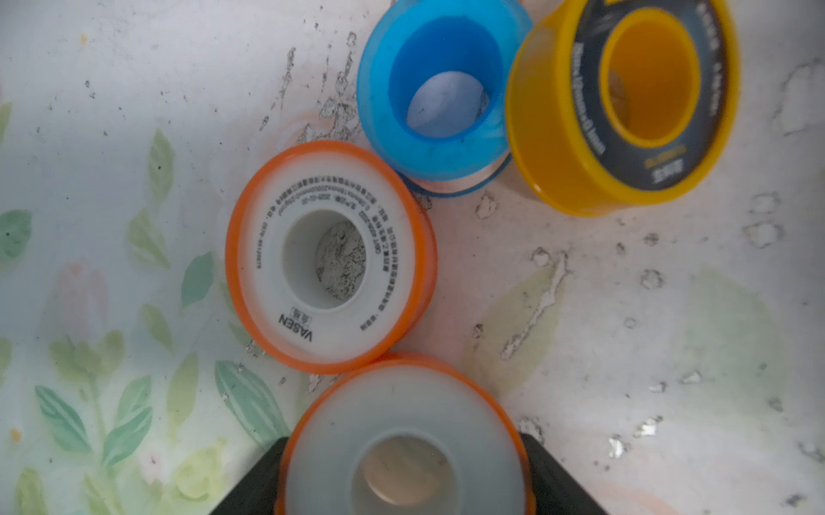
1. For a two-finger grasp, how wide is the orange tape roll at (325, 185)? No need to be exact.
To grasp the orange tape roll at (325, 185), the gripper must open about 0.07 m.
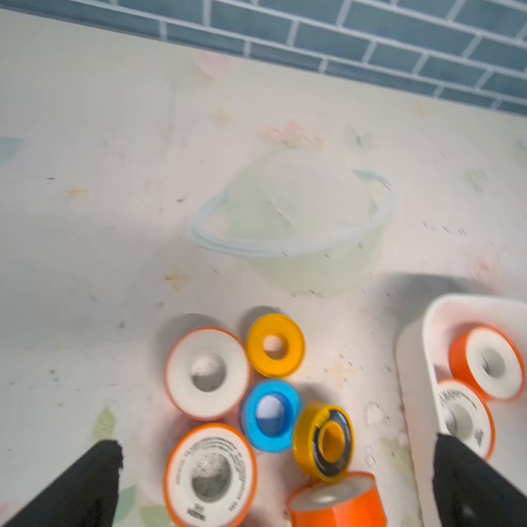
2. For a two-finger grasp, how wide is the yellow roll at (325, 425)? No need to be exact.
To grasp the yellow roll at (325, 425), the gripper must open about 0.05 m.
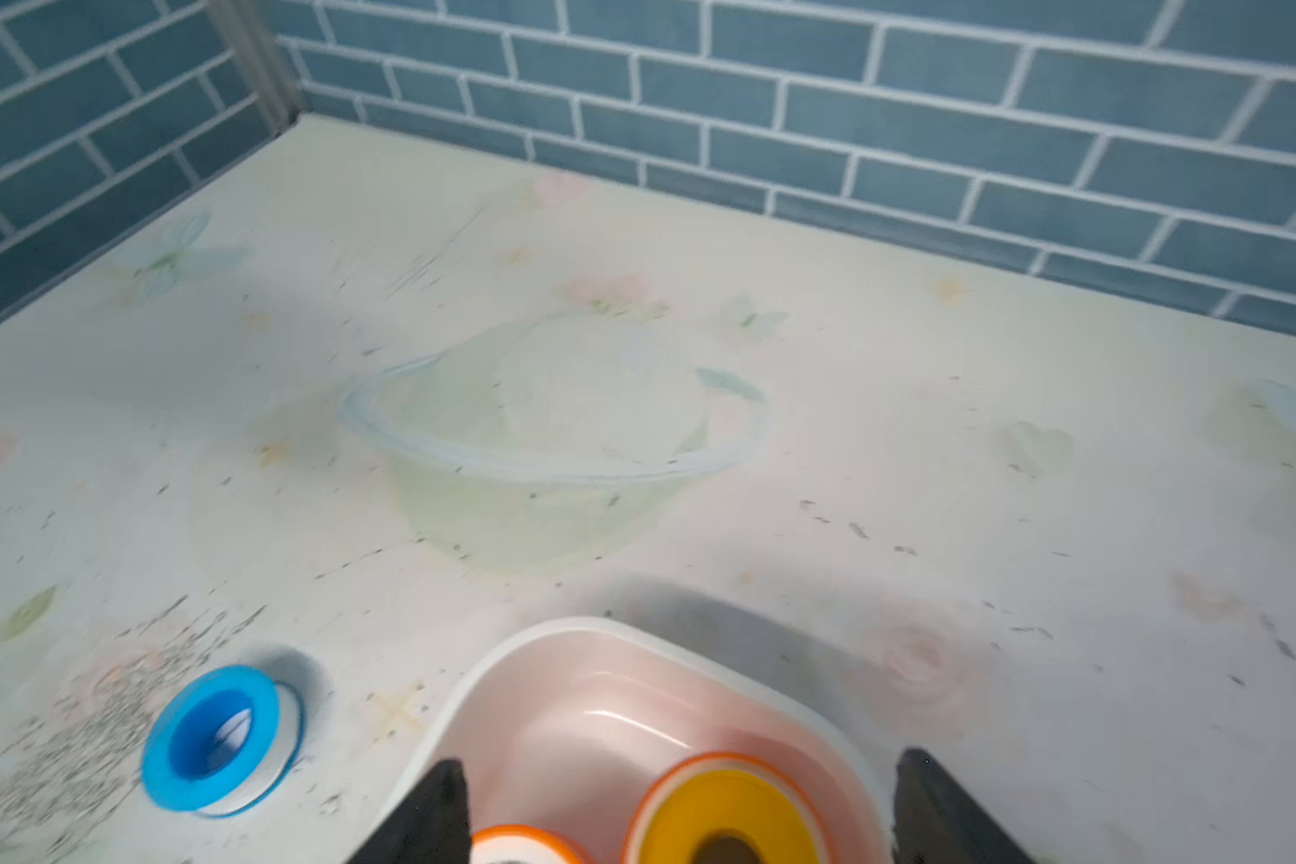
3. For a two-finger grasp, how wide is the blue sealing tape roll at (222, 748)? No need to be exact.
To grasp the blue sealing tape roll at (222, 748), the gripper must open about 0.06 m.
